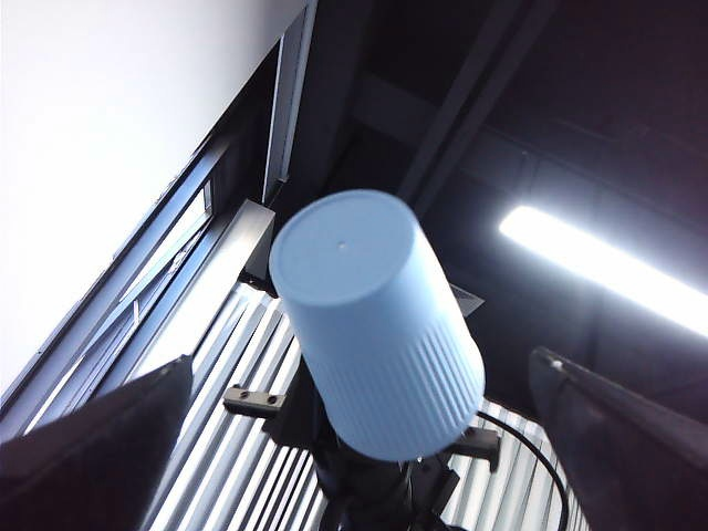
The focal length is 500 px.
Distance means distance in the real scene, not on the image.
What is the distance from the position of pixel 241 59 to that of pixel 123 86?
25.88 inches

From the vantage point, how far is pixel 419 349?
0.200 meters

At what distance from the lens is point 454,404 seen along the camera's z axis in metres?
0.212

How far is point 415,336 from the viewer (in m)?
0.199

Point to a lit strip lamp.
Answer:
[596, 266]

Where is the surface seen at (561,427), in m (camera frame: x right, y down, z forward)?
(0.046, 0.037, 0.116)

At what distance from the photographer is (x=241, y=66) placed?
1.879 meters

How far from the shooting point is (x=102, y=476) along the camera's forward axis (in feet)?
0.304

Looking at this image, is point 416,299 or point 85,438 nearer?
point 85,438

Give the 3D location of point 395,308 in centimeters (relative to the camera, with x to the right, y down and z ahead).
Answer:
(1.3, 1.6, 19.3)

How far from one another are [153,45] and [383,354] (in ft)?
4.577

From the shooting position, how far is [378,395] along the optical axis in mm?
207

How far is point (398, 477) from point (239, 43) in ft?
5.782

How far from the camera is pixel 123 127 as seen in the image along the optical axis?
136.3 cm

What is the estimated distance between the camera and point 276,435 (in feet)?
1.111

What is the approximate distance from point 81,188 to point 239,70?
0.824 meters

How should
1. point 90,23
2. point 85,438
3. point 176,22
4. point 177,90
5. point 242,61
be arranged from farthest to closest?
point 242,61
point 177,90
point 176,22
point 90,23
point 85,438

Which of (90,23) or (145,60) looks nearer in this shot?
(90,23)
